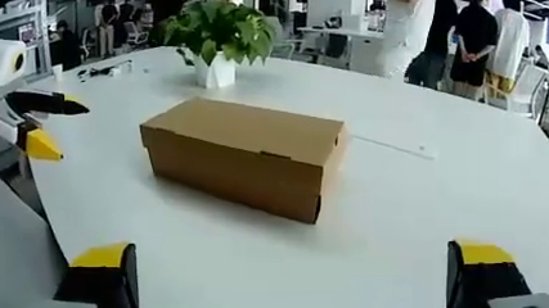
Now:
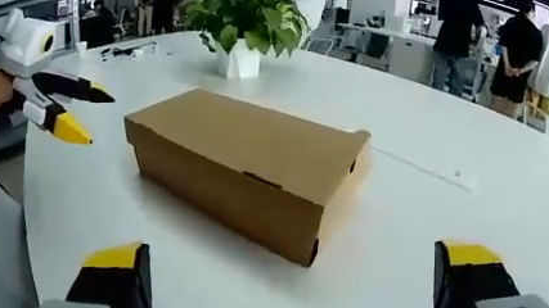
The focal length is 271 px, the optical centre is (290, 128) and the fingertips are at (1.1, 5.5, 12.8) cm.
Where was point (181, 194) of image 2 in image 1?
[197, 184]
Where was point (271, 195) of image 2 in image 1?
[282, 167]
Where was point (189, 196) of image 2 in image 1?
[205, 184]
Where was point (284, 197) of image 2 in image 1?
[292, 167]
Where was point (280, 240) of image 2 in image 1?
[290, 205]
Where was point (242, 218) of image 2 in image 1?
[255, 194]
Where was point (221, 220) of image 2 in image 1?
[236, 199]
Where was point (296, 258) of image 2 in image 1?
[303, 218]
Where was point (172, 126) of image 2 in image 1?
[187, 127]
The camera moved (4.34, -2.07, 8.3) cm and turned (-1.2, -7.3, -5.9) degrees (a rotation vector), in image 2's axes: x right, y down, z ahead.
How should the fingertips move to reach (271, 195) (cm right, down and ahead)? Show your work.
In image 1: (282, 167)
Lens distortion: small
With the camera's turn undone = (282, 167) rotated by (1.2, 7.3, 5.9) degrees = (313, 162)
Shift in x = 313 − 271 = 42 px
Pixels from centre = 313 − 290 = 23 px
Depth = (focal length × move right − pixels from centre × move ahead) ÷ shift = (271 × 4.34 − 23 × 8.3) ÷ 42 = (1176.14 − 190.9) ÷ 42 = 985.24 ÷ 42 = 23.5 cm
Right of the camera ≈ -1.6 cm
Down from the camera ≈ 6.0 cm
Offset = (right, down, depth) − fingertips = (-1.6, 6.0, 23.5) − (1.1, 5.5, 12.8) = (-2.7, 0.5, 10.7) cm
If I closed now, would that point be between the fingertips? no
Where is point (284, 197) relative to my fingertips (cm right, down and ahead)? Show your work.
In image 1: (292, 167)
Lens distortion: small
With the camera's turn undone = (292, 167) rotated by (1.2, 7.3, 5.9) degrees = (323, 163)
Shift in x = 323 − 284 = 39 px
Pixels from centre = 323 − 290 = 33 px
Depth = (focal length × move right − pixels from centre × move ahead) ÷ shift = (271 × 4.34 − 33 × 8.3) ÷ 39 = (1176.14 − 273.9) ÷ 39 = 902.24 ÷ 39 = 23.1 cm
Right of the camera ≈ -0.5 cm
Down from the camera ≈ 6.1 cm
Offset = (right, down, depth) − fingertips = (-0.5, 6.1, 23.1) − (1.1, 5.5, 12.8) = (-1.6, 0.6, 10.3) cm
If I closed now, would that point be between the fingertips? no
